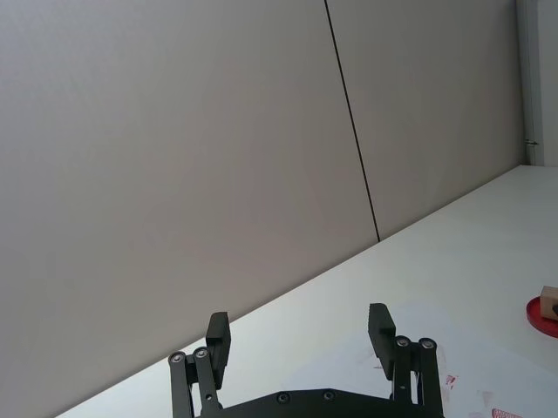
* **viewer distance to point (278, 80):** 0.50 m
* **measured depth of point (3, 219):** 0.38 m
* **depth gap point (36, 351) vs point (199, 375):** 0.26 m
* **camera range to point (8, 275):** 0.39 m
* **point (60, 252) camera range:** 0.41 m
